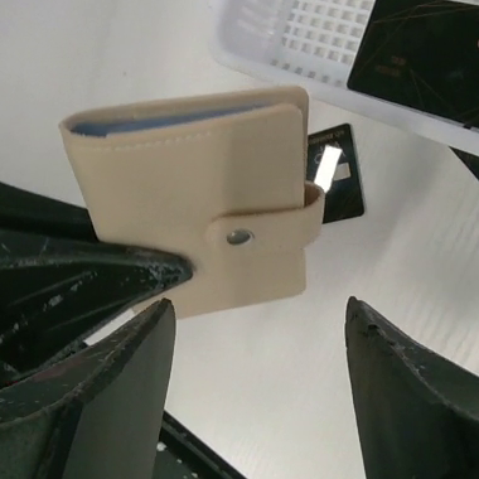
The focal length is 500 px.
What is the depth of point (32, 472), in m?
0.058
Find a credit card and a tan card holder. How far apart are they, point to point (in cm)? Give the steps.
Credit card: at (450, 59), depth: about 24.3 cm
Tan card holder: at (198, 177), depth: about 16.5 cm
Gap in the image plane: about 13.2 cm
Depth gap = 24.3 - 16.5 = 7.8 cm
Total distance = sqrt(gap in the image plane^2 + depth gap^2) = sqrt(13.2^2 + 7.8^2) = 15.3 cm
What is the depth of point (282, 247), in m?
0.196
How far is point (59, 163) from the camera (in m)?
0.427
